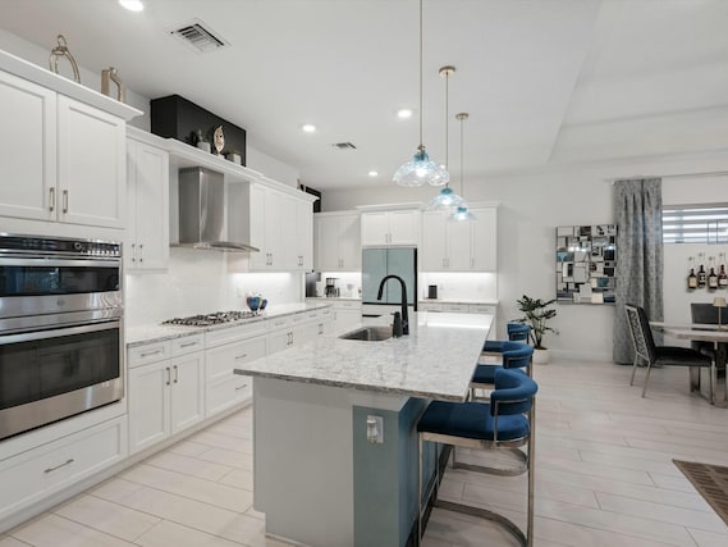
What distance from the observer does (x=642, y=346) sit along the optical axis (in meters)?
4.29

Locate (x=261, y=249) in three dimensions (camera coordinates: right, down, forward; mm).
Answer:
(-1270, -303, 4800)

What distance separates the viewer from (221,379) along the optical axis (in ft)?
11.8

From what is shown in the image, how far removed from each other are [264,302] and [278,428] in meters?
2.90

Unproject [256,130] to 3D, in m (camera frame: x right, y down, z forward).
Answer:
(-1.24, -1.65, 4.45)

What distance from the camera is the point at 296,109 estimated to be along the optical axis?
3.86 m

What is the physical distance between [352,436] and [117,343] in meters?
1.80

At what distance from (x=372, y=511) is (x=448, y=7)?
280 centimetres

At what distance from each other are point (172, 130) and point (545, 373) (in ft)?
17.2

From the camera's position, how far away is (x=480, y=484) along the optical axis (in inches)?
98.3

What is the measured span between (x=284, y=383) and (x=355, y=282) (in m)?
5.07

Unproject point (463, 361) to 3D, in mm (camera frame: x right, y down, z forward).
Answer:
(528, 467, 2037)

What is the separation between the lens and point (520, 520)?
2.15 metres

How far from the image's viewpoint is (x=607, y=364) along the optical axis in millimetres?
5658

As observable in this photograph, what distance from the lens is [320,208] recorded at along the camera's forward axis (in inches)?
296

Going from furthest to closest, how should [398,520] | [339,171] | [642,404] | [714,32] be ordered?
[339,171] → [642,404] → [714,32] → [398,520]

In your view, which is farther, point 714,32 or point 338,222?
point 338,222

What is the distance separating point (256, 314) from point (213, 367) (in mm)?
966

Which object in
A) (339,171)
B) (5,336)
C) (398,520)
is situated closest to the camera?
(398,520)

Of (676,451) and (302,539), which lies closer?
(302,539)

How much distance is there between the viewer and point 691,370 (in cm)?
434

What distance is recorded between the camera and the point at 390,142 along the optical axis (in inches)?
188

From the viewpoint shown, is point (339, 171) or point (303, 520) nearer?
point (303, 520)
